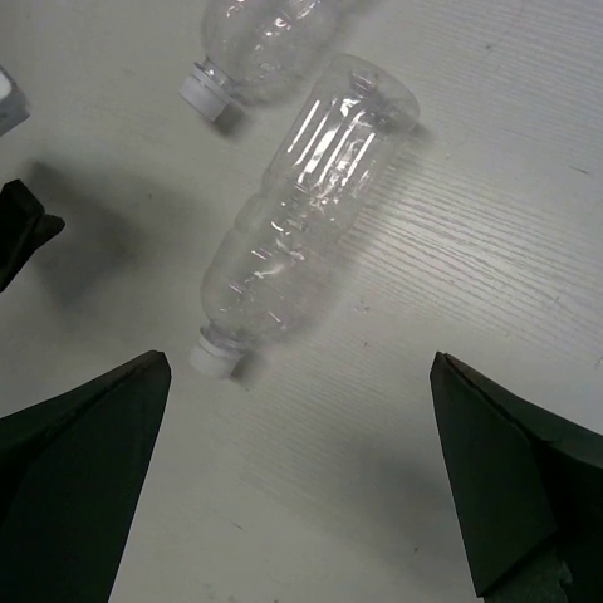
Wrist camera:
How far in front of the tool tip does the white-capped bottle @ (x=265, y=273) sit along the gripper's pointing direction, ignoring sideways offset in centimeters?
15.4 cm ahead.
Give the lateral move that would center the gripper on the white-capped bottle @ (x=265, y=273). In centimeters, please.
Roughly 3.3 cm to the left.
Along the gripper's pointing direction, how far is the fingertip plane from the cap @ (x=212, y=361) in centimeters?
The cap @ (x=212, y=361): 8.8 cm.
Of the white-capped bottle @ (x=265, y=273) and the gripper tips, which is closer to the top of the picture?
The white-capped bottle @ (x=265, y=273) is closer to the top edge than the gripper tips.
